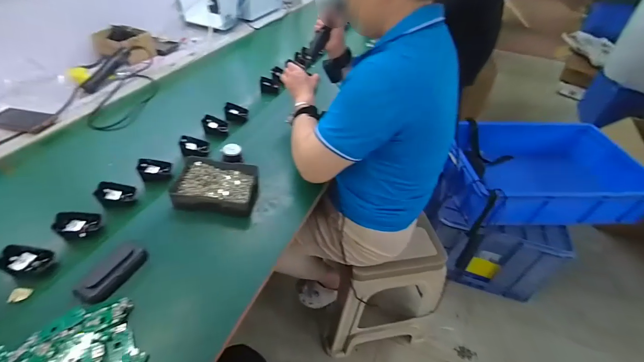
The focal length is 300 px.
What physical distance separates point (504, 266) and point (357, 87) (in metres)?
1.114

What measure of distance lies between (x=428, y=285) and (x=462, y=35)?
47.52 inches

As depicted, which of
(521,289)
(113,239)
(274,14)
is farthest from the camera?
(274,14)

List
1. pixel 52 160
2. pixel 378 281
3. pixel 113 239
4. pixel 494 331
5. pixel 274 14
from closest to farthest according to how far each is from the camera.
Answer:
pixel 113 239 < pixel 52 160 < pixel 378 281 < pixel 494 331 < pixel 274 14

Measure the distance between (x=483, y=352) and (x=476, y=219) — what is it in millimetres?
554

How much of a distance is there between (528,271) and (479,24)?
43.83 inches

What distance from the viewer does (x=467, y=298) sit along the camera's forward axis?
1255mm

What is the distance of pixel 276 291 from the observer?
1.157 meters

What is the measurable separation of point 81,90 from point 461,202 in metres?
1.318

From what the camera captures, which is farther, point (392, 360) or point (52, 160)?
point (392, 360)

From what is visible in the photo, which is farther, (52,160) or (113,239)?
(52,160)

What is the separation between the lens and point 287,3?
67.67 inches

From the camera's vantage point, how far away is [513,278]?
128.9 centimetres

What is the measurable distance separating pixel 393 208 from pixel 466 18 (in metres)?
1.241

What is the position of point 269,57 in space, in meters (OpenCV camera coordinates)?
(-0.276, -0.649, 1.587)

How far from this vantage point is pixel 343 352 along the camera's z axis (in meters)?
1.108

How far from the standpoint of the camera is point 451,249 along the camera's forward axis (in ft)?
3.992

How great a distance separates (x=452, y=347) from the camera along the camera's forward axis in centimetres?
116.0

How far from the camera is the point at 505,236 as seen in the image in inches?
46.16

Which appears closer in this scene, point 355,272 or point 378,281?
point 355,272

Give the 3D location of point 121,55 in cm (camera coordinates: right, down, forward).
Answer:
(-65.7, -40.9, 98.8)

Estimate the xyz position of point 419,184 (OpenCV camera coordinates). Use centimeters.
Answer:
(22.3, 0.9, 69.0)

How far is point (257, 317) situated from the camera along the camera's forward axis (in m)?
1.118
